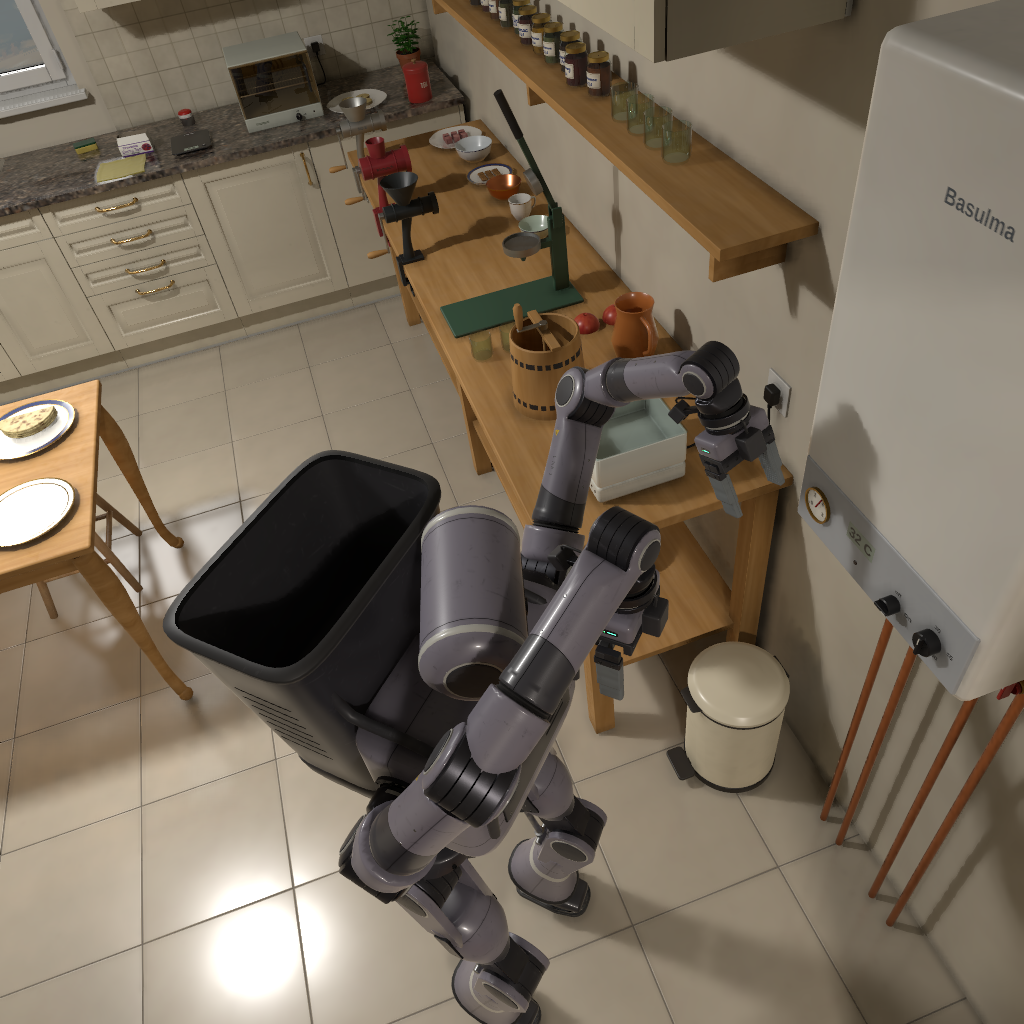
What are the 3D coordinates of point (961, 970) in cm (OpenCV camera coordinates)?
(100.7, 102.7, 187.3)

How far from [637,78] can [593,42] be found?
0.930 feet

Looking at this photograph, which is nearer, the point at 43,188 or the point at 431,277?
the point at 431,277

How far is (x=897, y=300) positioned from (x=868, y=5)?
59.4 centimetres

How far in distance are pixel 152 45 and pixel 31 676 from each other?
2.773 metres

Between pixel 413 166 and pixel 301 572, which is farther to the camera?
pixel 413 166

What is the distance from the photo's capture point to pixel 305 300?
418.7 centimetres

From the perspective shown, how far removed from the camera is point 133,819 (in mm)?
2436

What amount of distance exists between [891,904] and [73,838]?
7.303 ft

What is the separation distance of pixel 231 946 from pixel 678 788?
1.245 metres

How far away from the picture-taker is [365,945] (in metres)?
2.118

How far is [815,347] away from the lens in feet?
5.463

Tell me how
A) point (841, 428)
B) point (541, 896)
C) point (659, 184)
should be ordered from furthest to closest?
point (541, 896), point (659, 184), point (841, 428)

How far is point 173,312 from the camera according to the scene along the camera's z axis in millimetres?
3950

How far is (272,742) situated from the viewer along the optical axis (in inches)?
100.87

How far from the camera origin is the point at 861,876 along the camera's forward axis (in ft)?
6.875

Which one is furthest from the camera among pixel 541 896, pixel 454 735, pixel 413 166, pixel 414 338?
pixel 414 338

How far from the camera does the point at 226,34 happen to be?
3.777m

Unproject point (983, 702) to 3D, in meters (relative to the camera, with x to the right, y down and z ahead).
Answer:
(0.844, 0.341, 1.496)

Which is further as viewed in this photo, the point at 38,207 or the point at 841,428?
the point at 38,207

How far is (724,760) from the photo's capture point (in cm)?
217.1

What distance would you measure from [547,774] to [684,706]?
3.070 feet

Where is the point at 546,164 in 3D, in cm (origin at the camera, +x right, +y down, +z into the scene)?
(12.2, -122.8, 295.4)
